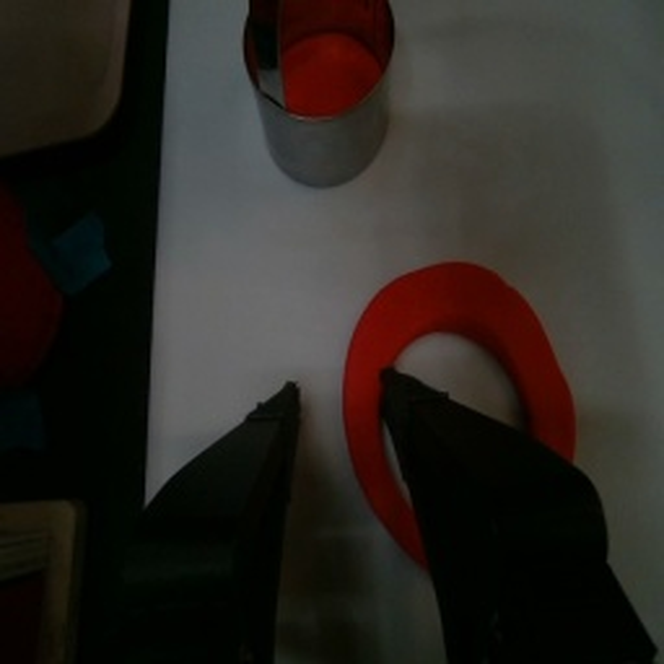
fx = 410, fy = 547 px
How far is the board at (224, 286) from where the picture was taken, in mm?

164 millimeters, roughly.

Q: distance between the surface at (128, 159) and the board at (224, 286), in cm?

I'd say 6.7 centimeters.

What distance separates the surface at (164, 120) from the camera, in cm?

18.2 centimeters.

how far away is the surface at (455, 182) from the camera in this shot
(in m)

Maybe 0.164 meters.

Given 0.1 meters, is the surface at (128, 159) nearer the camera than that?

No

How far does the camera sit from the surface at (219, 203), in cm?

It's about 17.1 centimeters away.

